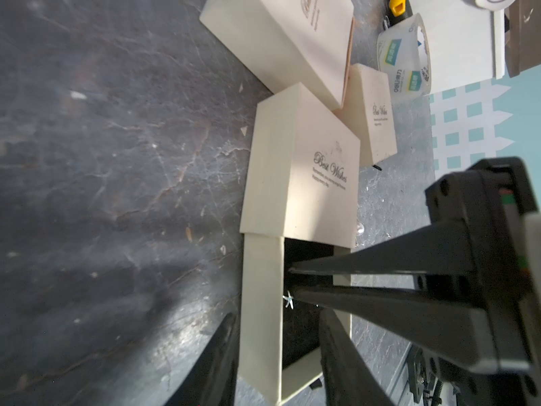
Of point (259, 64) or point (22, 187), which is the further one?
point (259, 64)

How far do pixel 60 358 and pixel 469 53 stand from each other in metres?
0.581

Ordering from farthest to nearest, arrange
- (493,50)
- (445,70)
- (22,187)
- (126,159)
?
(445,70) > (493,50) > (126,159) > (22,187)

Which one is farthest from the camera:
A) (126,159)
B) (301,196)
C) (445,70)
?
(445,70)

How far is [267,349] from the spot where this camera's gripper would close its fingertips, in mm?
31

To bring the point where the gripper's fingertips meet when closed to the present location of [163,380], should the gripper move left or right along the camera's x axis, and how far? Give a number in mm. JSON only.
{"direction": "left", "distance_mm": 50}

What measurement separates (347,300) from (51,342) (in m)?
0.119

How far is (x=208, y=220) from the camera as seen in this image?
120 millimetres

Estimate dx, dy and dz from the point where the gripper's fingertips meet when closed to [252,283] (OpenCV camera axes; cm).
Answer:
(-1.3, -0.7, 3.0)

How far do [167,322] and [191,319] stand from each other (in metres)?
0.011

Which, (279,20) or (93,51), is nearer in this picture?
(93,51)

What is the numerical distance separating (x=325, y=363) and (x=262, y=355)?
45 millimetres

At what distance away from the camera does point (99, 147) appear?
0.292 ft

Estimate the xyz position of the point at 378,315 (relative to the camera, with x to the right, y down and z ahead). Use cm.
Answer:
(5.2, 5.0, 10.8)

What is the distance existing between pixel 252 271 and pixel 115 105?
96 millimetres

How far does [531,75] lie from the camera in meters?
0.487

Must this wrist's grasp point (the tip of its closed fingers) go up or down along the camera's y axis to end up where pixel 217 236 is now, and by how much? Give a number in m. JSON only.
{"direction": "up", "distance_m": 0.031}

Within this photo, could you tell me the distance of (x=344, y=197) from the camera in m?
0.150

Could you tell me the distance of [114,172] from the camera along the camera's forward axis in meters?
0.092

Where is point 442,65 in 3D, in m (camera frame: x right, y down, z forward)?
(0.318, -0.239, 0.402)

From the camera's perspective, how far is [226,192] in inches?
5.06

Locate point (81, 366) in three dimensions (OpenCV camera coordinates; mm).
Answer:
(-66, 54, 84)

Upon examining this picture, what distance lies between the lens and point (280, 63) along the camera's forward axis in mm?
132

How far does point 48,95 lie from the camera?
0.079m

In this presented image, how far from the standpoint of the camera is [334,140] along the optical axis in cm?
14.4

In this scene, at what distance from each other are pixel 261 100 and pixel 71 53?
3.74 inches
